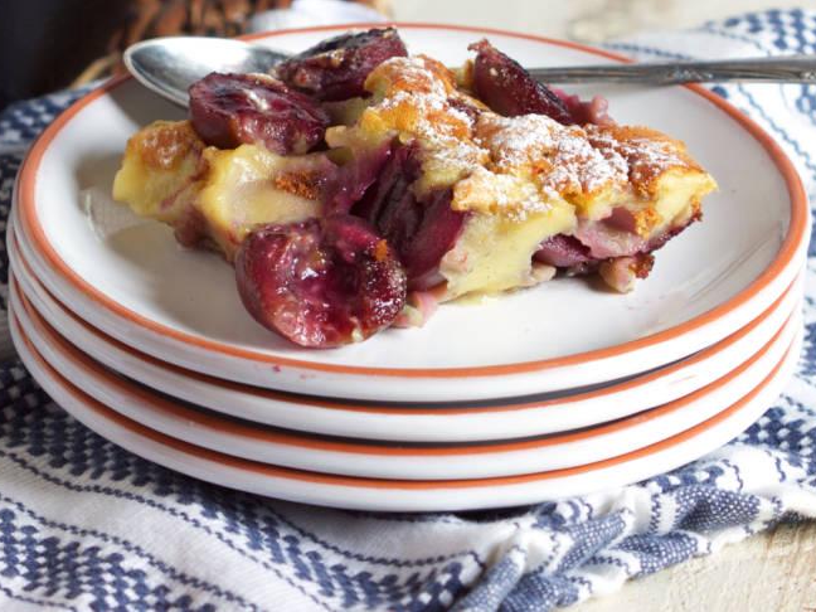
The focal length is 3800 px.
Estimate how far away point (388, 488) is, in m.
0.658
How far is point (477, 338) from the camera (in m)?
0.672
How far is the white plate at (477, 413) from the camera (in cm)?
65.0
